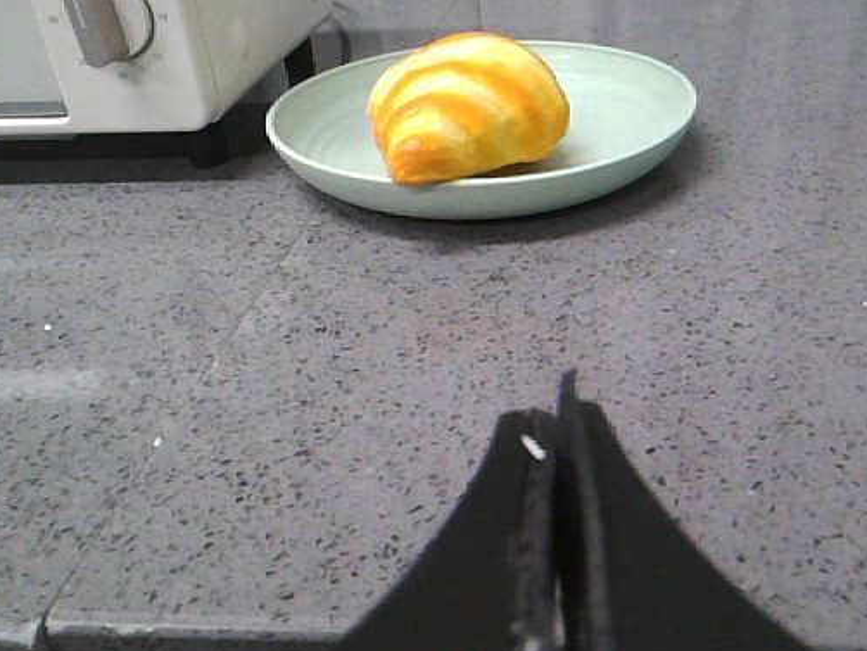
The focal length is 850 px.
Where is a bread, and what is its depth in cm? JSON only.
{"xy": [465, 106], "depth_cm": 31.5}
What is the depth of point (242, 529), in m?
0.206
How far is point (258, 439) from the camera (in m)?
0.235
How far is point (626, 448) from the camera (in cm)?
22.6
